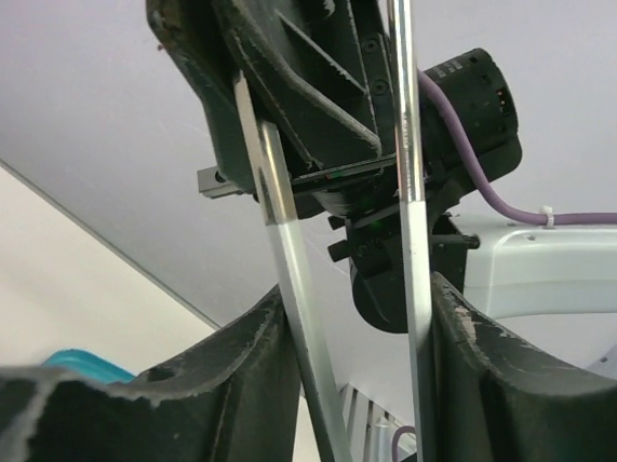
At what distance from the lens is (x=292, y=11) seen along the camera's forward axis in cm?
14.3

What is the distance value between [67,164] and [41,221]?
0.476 ft

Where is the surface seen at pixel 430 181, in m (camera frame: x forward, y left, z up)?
(0.252, -0.068, 0.027)

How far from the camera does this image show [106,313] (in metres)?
0.511

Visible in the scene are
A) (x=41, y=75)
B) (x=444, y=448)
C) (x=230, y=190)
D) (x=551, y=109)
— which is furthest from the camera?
(x=41, y=75)

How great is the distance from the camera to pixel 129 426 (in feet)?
0.139

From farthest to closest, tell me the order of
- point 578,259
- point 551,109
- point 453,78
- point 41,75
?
point 41,75 > point 551,109 > point 578,259 > point 453,78

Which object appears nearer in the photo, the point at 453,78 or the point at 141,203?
the point at 453,78

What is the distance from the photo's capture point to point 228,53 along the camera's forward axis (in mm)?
101

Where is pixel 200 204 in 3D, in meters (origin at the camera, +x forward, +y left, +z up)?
(0.666, 0.145, 0.037)

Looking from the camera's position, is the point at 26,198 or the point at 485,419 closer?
the point at 485,419

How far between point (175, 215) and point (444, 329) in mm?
618

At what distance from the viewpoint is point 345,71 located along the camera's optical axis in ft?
0.484

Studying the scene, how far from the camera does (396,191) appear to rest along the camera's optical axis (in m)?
0.261

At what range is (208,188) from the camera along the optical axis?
176 millimetres

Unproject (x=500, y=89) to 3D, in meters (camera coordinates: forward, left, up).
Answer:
(0.237, -0.103, 0.076)

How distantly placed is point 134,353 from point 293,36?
1.416ft

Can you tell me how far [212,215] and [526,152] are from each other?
0.429 meters

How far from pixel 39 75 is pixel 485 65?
0.626m

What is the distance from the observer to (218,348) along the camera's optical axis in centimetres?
9.1

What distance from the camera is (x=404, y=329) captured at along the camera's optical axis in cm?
25.7

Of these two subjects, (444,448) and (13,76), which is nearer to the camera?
(444,448)

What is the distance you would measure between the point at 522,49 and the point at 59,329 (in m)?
0.584
